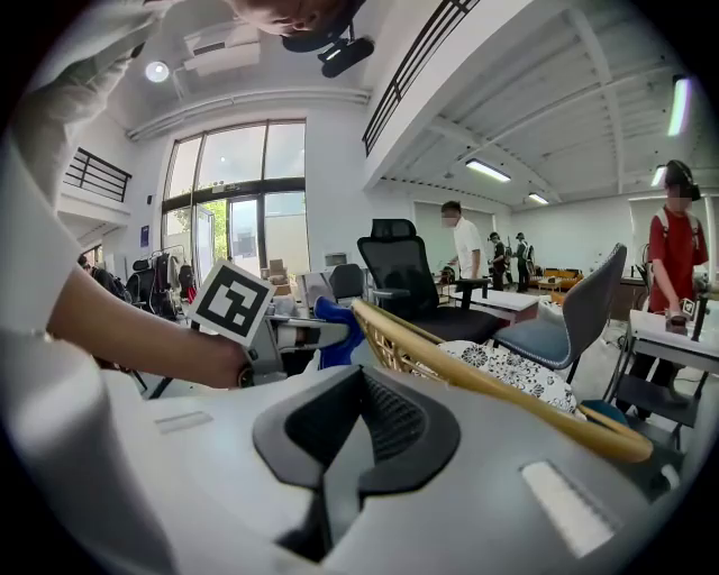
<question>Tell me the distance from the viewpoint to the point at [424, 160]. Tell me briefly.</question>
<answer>The estimated depth of the point at [424, 160] from the camera is 2.5 m.</answer>
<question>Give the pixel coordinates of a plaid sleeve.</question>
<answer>I can't see the plaid sleeve here.</answer>
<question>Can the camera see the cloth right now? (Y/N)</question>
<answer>Y</answer>
